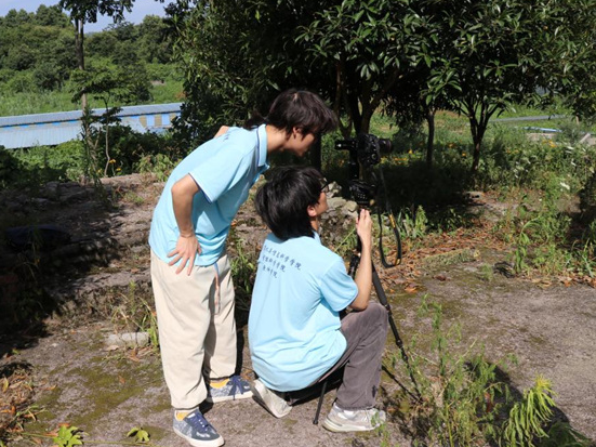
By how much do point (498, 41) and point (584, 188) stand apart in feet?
12.1

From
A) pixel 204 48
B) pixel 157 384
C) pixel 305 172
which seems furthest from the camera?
pixel 204 48

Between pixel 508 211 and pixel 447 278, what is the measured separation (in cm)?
177

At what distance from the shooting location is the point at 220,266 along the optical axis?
125 inches

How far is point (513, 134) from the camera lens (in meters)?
12.5

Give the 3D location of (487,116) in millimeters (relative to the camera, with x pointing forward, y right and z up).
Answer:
(8023, 2664, 1506)

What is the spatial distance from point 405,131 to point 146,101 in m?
18.7

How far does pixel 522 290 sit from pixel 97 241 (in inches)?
152

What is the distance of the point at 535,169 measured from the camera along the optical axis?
29.3 ft

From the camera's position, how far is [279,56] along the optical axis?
592cm

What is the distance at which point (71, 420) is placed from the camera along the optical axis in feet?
10.8

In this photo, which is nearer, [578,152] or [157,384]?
[157,384]

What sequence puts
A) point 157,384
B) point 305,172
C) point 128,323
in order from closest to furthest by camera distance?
point 305,172 < point 157,384 < point 128,323

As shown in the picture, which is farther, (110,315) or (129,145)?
(129,145)

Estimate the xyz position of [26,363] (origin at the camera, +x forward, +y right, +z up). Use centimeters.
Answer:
(388, -184, -95)

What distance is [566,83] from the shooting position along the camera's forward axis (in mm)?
5757

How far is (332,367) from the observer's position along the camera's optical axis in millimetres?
2973

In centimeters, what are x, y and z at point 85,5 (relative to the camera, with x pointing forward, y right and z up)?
(1243, -460, 472)

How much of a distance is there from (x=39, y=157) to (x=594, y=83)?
10.4 metres

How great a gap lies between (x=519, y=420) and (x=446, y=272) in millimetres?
3046

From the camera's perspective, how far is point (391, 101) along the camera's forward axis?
8.88m

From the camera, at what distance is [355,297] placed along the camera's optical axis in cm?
285

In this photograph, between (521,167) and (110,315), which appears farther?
(521,167)
